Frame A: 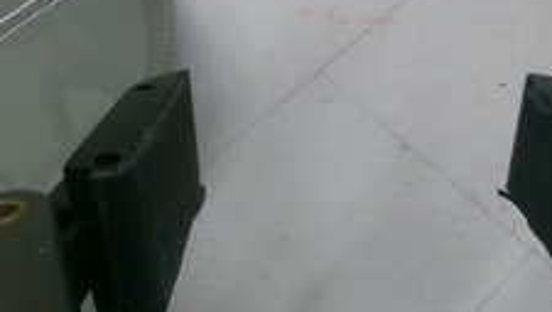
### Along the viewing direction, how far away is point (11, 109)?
approx. 205 millimetres

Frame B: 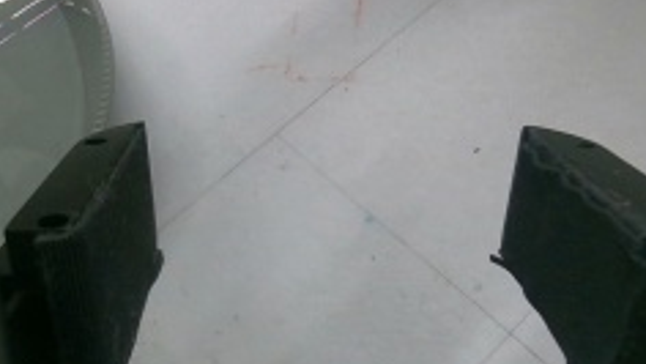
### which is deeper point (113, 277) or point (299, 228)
point (299, 228)

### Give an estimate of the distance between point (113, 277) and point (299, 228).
approx. 94 millimetres

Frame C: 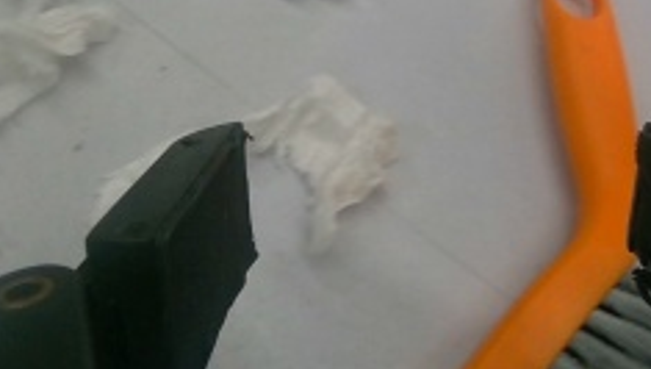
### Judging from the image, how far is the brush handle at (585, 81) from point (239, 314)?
approx. 129 millimetres

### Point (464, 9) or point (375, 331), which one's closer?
point (375, 331)

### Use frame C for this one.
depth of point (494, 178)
approx. 187 millimetres

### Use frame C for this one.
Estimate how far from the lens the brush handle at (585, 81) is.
approx. 185 millimetres

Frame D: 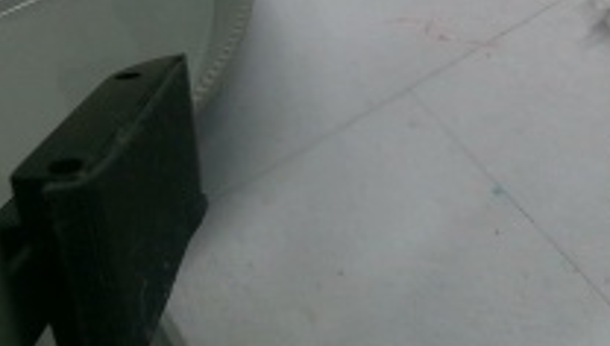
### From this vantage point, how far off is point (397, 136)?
approx. 182 millimetres

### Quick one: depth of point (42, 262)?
approx. 81 millimetres

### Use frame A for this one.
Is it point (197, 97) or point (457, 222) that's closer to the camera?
point (457, 222)

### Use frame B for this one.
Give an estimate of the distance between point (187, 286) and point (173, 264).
approx. 8 millimetres

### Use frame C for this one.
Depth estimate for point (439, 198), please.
approx. 187 millimetres

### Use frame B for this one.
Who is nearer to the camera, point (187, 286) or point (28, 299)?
point (28, 299)

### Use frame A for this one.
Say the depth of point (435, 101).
approx. 175 millimetres

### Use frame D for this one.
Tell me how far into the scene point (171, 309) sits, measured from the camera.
approx. 162 millimetres

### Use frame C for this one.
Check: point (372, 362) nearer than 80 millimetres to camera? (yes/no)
no

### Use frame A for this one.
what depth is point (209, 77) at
approx. 197 millimetres

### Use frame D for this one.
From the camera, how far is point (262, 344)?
approx. 155 millimetres

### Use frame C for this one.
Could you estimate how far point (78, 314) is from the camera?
approx. 67 millimetres

